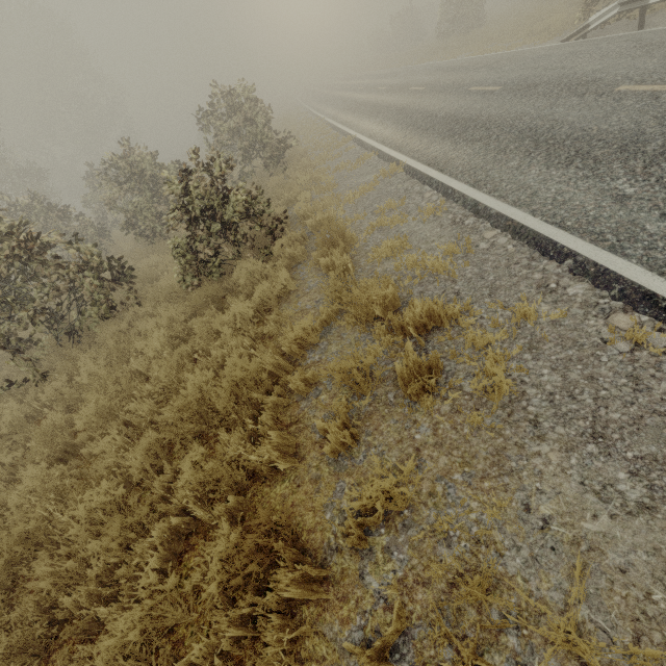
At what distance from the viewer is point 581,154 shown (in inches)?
206

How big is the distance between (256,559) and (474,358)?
2.72m

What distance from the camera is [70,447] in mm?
5227

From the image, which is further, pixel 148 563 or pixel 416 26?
pixel 416 26

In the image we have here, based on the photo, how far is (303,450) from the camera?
11.8ft

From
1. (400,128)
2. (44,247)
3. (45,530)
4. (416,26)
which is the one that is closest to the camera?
(45,530)

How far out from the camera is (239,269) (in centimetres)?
698

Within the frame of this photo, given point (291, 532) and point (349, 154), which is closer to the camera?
point (291, 532)

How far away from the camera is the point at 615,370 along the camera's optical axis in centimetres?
284

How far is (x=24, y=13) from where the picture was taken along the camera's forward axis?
102ft

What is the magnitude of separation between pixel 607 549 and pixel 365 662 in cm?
161

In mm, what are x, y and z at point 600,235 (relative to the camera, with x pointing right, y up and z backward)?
(3096, 1124, -3848)

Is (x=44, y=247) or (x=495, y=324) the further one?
(x=44, y=247)

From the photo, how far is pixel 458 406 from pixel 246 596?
237 centimetres

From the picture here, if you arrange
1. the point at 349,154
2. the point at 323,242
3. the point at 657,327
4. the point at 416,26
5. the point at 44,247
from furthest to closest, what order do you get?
the point at 416,26
the point at 349,154
the point at 44,247
the point at 323,242
the point at 657,327

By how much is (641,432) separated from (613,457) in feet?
0.98

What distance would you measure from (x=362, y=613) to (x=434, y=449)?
1.32 m

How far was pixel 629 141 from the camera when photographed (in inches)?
195

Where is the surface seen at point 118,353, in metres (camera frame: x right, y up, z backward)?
(-4.17, -0.39, -6.47)

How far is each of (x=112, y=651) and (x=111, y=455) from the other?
2297 mm

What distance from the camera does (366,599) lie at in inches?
93.5

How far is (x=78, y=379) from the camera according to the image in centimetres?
597

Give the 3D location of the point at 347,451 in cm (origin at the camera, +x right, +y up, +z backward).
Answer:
(14, -117, -329)
